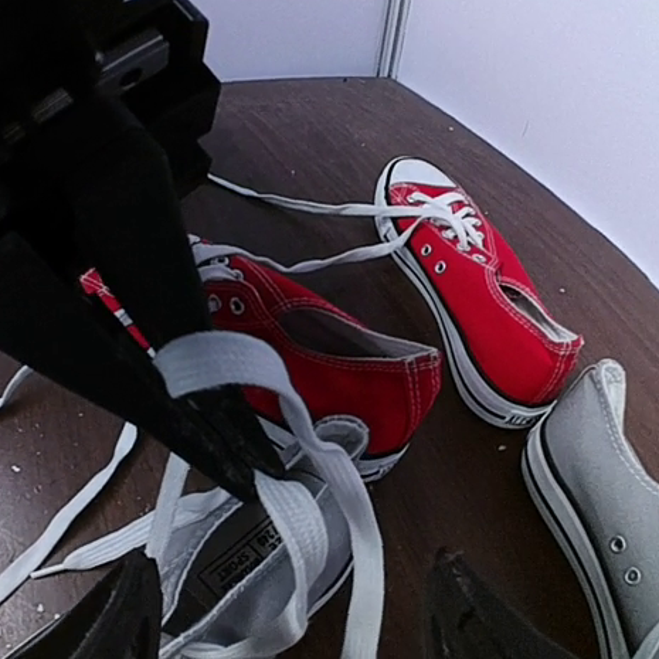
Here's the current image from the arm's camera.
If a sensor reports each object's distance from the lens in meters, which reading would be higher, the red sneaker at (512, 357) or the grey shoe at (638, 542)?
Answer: The red sneaker.
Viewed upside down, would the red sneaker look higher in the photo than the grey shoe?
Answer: No.
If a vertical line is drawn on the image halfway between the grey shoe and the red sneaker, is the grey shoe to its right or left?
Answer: Right.
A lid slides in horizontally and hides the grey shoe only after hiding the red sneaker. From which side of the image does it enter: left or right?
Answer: Left.
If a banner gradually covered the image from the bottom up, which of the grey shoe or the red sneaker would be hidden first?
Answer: The grey shoe.
